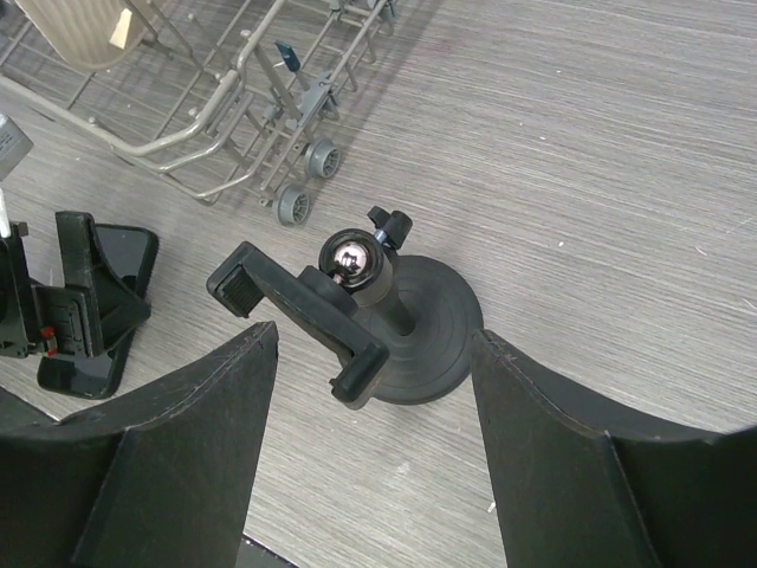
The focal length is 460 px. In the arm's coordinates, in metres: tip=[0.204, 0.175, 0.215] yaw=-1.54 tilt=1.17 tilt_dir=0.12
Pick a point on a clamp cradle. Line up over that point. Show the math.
Clamp cradle: pixel (363, 302)
Spot straight below the gripper: (380, 346)
Gap right in the image ≈ -0.013 m
Gap up in the image ≈ 0.023 m
Image right, in the arm's axes = (cos(yaw), sin(yaw)) = (cos(-1.54), sin(-1.54)) = (0.031, -1.000)
Image up, in the arm's axes = (-sin(yaw), cos(yaw)) = (1.000, 0.031)
Move = gap right · image right + gap up · image up = -0.013 · (0.031, -1.000) + 0.023 · (1.000, 0.031) = (0.023, 0.014) m
Goal = tip + move = (0.204, 0.175) + (0.023, 0.014) = (0.227, 0.189) m
Length of the move = √(0.023² + 0.014²) = 0.027 m
Lined up already (within 0.02 m)? 0.027 ≥ 0.02, so no
